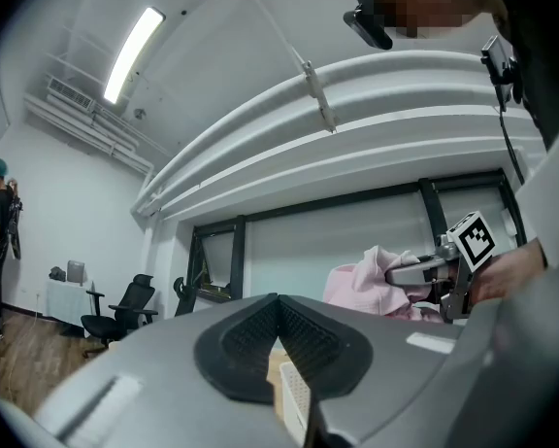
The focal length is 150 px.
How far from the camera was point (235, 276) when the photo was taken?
1.374 m

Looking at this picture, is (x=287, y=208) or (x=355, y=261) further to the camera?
(x=287, y=208)

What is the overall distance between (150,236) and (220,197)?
161.2 centimetres

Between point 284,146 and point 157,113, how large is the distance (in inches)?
94.91

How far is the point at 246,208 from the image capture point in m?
1.413

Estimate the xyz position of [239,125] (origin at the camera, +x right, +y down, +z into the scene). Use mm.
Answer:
(-237, -585, 759)

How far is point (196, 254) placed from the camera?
194.1 centimetres

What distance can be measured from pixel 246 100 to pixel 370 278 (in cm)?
239.4

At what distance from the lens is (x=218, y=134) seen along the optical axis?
80.8cm

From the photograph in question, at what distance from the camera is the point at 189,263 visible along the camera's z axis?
1855 mm

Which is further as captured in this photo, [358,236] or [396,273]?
[358,236]

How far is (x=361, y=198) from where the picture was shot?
42.73 inches

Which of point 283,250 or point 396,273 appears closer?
point 396,273

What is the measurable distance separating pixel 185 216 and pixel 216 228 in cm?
47.9

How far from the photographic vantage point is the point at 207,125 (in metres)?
1.988

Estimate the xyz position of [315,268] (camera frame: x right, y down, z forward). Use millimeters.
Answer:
(298, 365, 1151)

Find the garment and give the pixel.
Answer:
(363, 279)

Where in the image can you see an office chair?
(126, 308)

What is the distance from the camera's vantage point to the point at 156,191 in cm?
212.6
